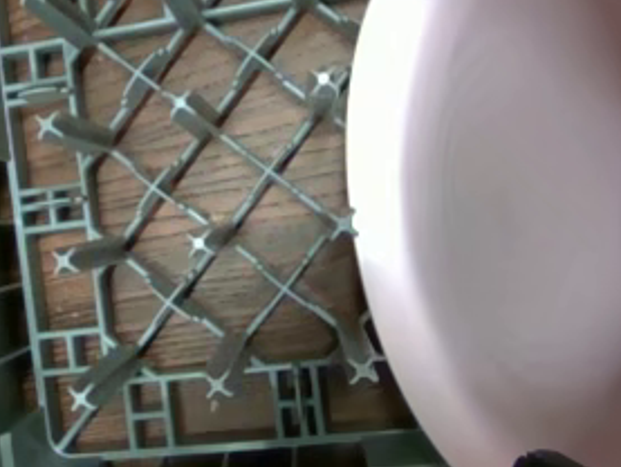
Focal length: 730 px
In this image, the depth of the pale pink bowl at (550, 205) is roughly 23.9 centimetres.
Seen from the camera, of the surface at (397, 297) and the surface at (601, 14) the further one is the surface at (397, 297).
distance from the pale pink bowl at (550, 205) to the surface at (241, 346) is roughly 16.2 centimetres
